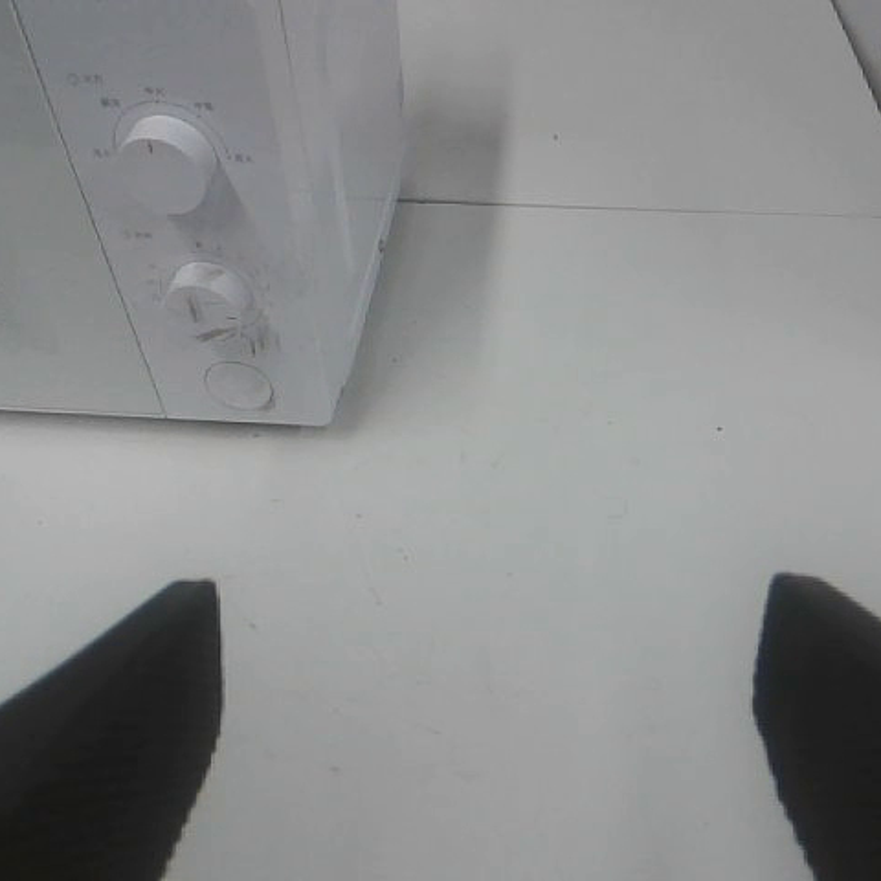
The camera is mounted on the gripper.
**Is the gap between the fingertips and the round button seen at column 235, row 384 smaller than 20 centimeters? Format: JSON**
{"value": false}

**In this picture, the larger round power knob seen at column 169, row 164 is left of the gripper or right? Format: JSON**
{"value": "left"}

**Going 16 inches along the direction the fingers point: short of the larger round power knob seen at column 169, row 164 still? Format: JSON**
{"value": false}

